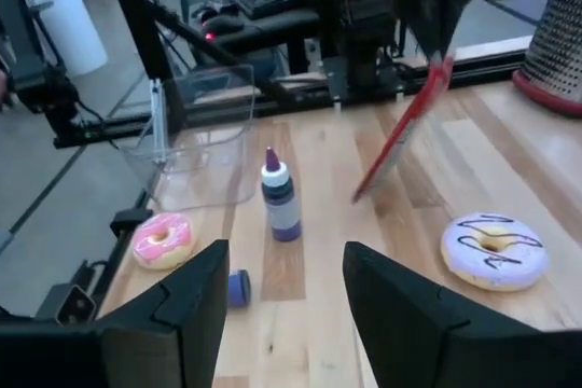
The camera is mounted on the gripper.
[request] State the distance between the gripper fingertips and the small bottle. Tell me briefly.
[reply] 25.8 cm away.
